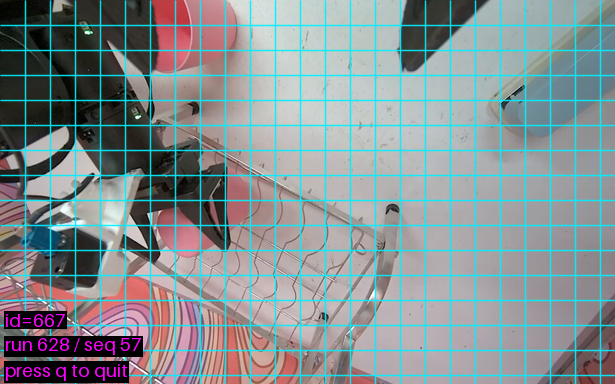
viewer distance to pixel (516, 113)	25.9 cm
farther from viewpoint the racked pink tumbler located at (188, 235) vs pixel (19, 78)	the racked pink tumbler located at (188, 235)
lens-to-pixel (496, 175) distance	34.0 cm
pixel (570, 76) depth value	24.3 cm
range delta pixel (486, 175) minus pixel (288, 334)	-21.0 cm
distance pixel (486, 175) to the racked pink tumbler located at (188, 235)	33.0 cm
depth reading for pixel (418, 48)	9.0 cm
